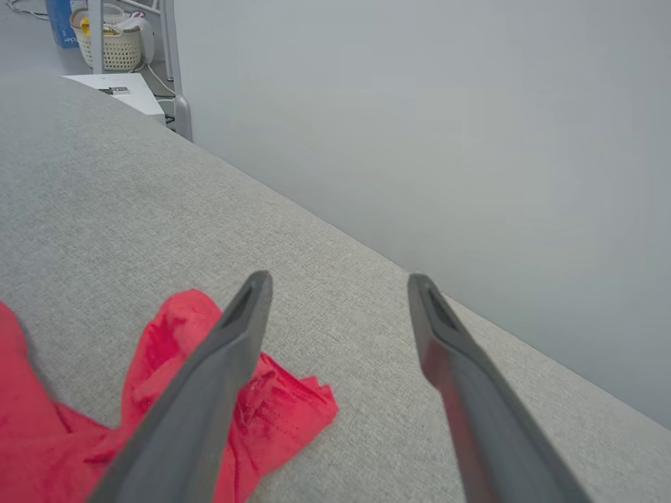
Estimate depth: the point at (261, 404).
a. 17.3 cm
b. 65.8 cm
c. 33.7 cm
a. 17.3 cm
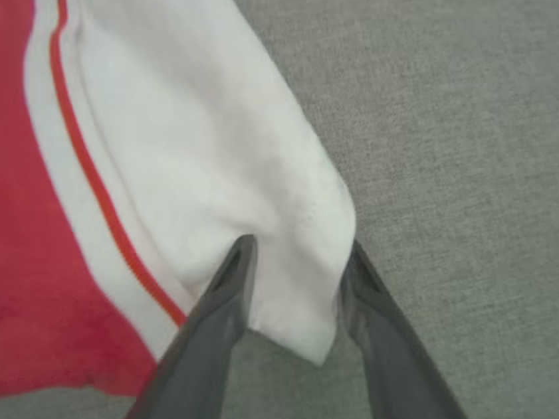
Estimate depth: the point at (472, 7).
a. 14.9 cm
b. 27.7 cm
a. 14.9 cm
